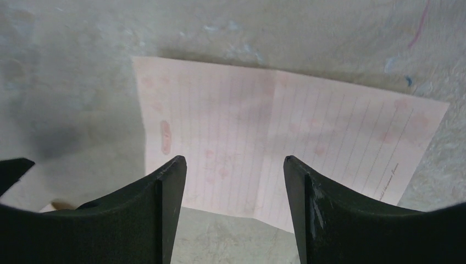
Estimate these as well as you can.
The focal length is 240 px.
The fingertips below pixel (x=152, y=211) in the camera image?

No.

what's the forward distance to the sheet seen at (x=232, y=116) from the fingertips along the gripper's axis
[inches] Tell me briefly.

2.5 inches.

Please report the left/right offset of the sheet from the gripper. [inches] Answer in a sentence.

It's 0.1 inches left.

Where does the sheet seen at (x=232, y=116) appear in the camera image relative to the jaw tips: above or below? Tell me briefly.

In the camera image, the sheet seen at (x=232, y=116) is above the jaw tips.

